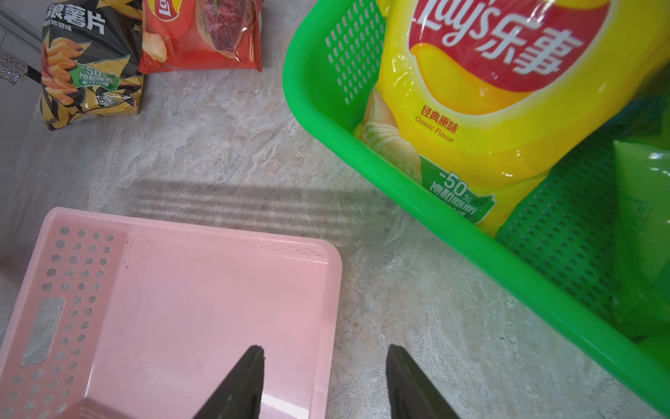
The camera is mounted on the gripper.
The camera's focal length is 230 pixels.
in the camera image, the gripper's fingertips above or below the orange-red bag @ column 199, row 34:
Below
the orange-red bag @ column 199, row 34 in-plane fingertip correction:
Left by 16.4 cm; up by 15.2 cm
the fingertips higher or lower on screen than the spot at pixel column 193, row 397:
Higher
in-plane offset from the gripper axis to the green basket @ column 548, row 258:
Right by 18.7 cm; down by 2.8 cm
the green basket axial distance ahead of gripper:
10.4 cm
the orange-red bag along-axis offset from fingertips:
30.1 cm
